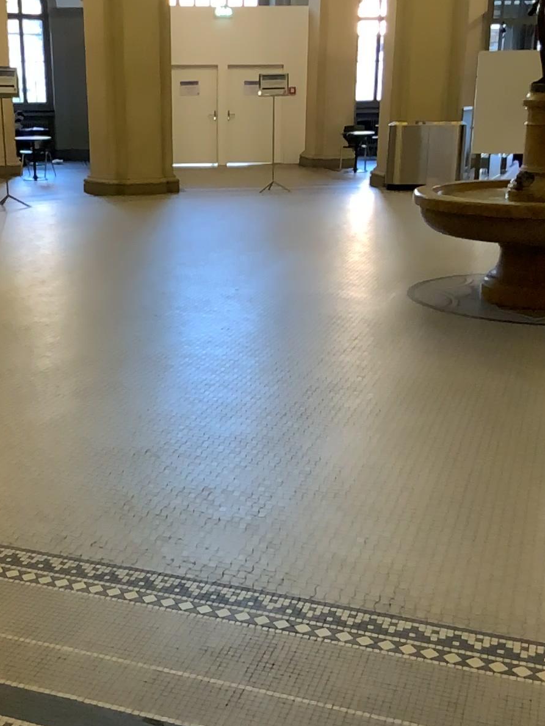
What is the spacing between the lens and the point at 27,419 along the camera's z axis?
4564 mm

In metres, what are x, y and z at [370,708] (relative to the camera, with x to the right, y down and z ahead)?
(0.25, 0.89, 2.51)

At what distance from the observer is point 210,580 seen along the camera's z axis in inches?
125

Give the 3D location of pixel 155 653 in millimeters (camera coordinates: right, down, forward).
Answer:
(-331, 827, 2740)

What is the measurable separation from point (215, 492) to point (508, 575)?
1.17 m

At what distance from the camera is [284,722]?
2.44m

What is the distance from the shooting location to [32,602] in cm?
300

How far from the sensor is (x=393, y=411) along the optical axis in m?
4.80

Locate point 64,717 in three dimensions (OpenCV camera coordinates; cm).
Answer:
(-53, 90, 242)

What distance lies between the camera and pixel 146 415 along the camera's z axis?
15.3ft

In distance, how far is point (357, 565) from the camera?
3.28 metres

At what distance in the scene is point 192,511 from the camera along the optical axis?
3.66 m

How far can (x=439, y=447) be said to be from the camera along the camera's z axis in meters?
4.35
